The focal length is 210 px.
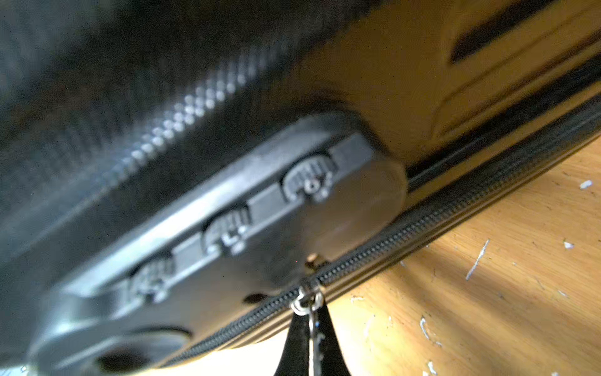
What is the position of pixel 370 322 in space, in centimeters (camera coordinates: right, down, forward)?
(5.2, 9.3, 15.5)

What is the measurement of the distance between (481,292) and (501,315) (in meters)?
0.014

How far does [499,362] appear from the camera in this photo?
123mm

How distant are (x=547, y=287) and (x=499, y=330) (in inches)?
1.52

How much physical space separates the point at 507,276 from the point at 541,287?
16mm

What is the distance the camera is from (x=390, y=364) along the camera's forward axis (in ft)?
0.461

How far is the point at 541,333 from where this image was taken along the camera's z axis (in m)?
0.122

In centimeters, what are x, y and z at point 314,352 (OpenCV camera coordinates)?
(0.5, 5.0, 6.9)

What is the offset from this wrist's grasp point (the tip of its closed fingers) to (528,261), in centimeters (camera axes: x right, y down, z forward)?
(14.9, -0.5, 4.3)

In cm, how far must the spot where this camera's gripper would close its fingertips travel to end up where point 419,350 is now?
10.2

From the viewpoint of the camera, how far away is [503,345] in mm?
125

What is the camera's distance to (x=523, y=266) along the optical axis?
13.7cm

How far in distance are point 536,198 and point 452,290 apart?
0.088 m

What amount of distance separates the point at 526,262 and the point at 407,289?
0.076m

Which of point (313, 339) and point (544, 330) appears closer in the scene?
point (313, 339)

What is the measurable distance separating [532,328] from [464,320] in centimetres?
3.3

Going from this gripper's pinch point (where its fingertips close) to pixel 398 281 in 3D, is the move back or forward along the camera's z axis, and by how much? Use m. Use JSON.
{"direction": "forward", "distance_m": 0.065}

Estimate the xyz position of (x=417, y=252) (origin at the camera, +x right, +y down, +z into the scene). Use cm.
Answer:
(9.1, 4.7, 16.4)

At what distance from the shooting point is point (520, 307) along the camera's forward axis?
130mm

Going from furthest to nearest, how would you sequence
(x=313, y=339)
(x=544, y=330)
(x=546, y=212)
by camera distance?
(x=546, y=212) > (x=544, y=330) > (x=313, y=339)

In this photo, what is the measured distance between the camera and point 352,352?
5.95 inches

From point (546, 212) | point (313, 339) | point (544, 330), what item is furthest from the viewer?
point (546, 212)

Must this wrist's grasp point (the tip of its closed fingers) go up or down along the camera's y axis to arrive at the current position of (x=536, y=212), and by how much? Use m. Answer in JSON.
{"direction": "up", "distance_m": 0.034}

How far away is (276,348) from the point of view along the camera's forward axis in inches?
6.70

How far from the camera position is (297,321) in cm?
7.9

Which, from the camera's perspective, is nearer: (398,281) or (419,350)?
(419,350)
